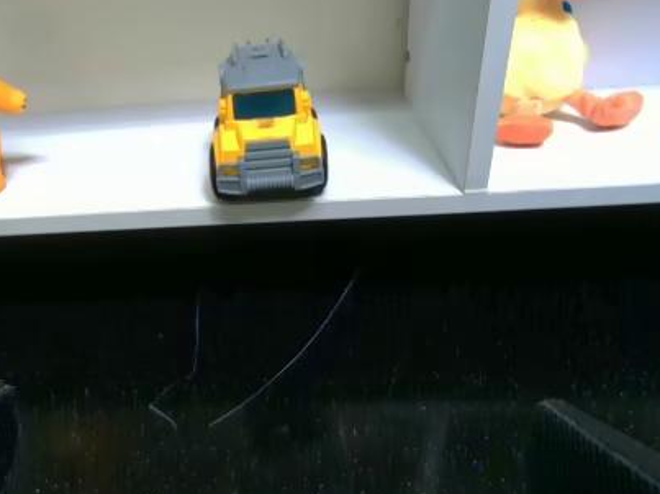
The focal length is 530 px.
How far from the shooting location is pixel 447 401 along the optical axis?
297 mm

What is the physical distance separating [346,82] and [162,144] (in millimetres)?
168

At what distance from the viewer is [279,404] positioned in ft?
0.956

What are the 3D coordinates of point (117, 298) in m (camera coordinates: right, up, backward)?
(-0.157, -0.038, -0.372)

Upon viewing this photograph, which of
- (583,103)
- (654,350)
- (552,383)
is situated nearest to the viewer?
(552,383)

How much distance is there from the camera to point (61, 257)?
419mm

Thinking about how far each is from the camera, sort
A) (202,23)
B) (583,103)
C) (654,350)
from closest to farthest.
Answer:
(654,350) < (583,103) < (202,23)

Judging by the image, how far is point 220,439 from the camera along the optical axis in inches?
10.64

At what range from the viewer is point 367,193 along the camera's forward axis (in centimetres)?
30.1

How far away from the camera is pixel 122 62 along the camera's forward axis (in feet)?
1.403

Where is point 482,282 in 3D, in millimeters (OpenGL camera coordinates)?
(104, -25, -390)

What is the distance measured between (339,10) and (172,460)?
346 mm

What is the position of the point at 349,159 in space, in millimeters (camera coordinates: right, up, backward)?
(11, 55, -340)

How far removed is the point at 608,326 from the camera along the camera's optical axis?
1.151ft

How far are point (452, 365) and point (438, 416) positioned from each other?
40 millimetres

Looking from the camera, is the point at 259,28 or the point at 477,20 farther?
the point at 259,28

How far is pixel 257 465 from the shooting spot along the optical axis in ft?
0.845

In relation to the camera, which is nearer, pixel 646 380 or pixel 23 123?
pixel 646 380

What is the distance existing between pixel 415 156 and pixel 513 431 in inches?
6.48

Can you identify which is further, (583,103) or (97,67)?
(97,67)

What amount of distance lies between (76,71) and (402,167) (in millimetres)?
295

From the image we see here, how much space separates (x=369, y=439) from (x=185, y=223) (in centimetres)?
15.3

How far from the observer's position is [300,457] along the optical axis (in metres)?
0.263
